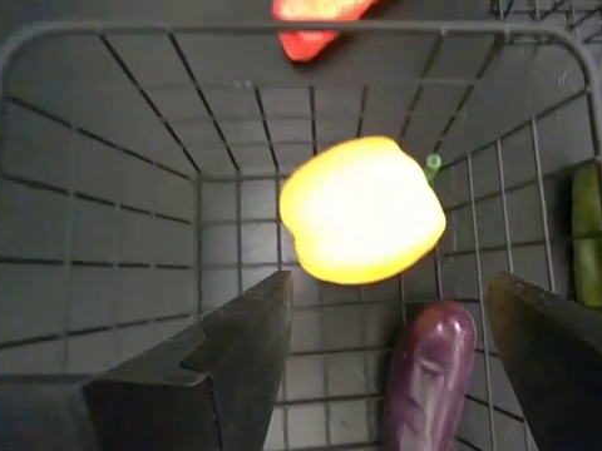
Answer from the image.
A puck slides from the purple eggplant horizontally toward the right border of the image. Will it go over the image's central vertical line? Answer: No
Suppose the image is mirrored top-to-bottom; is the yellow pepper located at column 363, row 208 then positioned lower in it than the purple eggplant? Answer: Yes
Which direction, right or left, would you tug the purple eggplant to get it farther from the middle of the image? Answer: Right
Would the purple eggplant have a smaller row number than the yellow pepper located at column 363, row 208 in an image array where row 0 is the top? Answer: No
